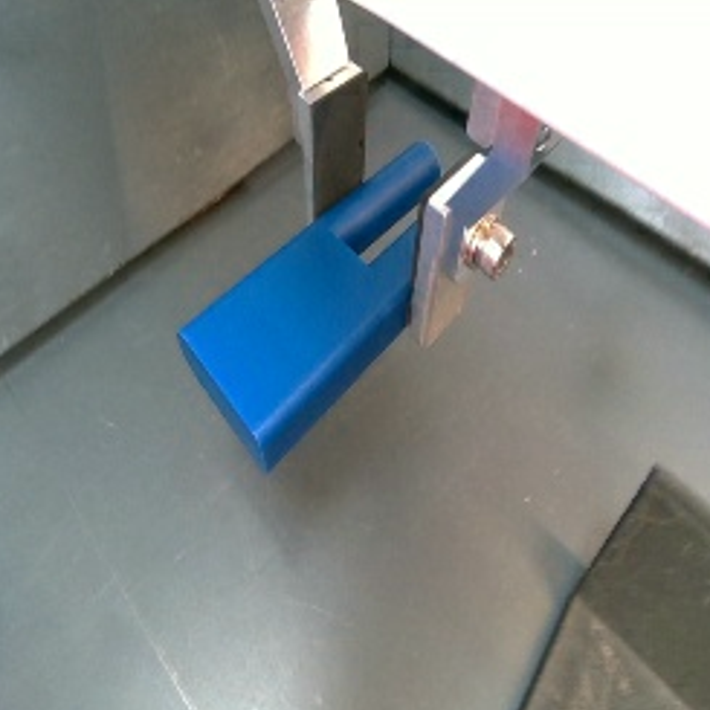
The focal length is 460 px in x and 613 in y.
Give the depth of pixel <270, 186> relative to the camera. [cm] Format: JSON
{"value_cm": 24.7}
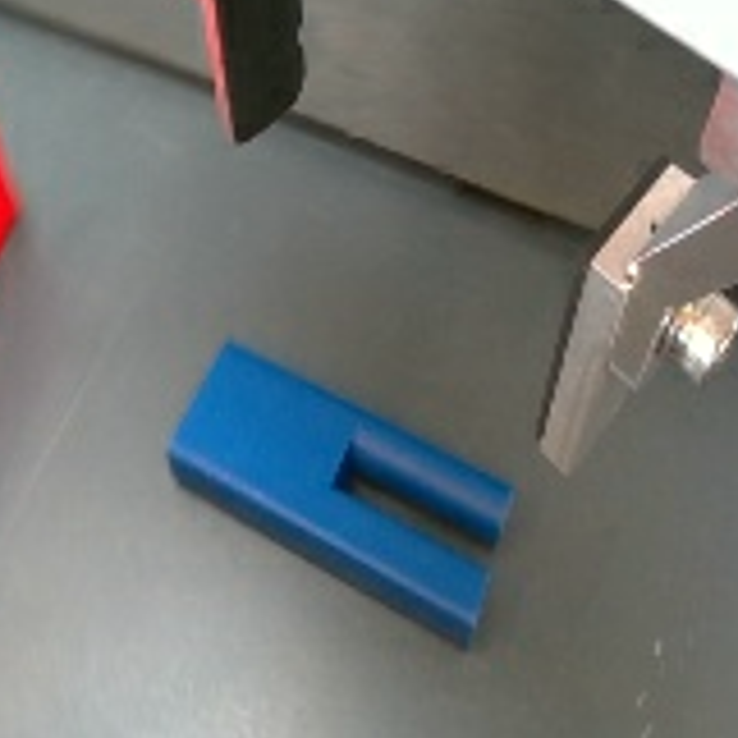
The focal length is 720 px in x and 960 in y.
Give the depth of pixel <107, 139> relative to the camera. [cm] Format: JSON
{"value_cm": 30.1}
